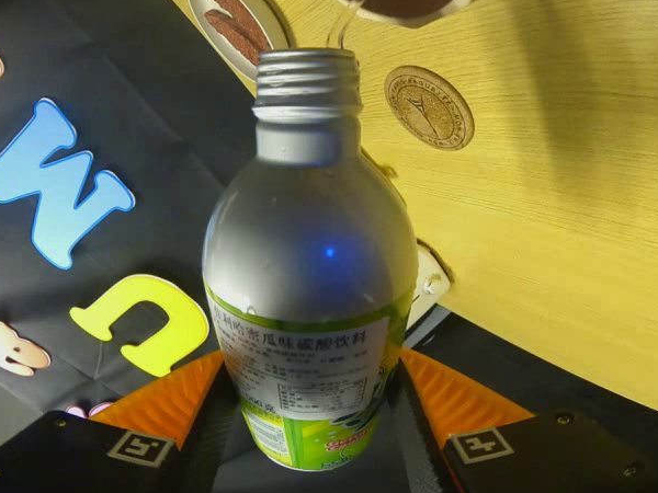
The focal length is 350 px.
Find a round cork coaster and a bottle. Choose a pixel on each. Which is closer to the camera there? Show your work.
Round cork coaster: at (427, 102), depth ≈ 29.0 cm
Bottle: at (309, 264), depth ≈ 7.9 cm
Comparison: 7.9 < 29.0
Closer to the camera: bottle
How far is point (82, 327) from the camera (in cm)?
67.4
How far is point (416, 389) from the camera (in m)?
0.10
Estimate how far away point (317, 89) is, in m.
0.08
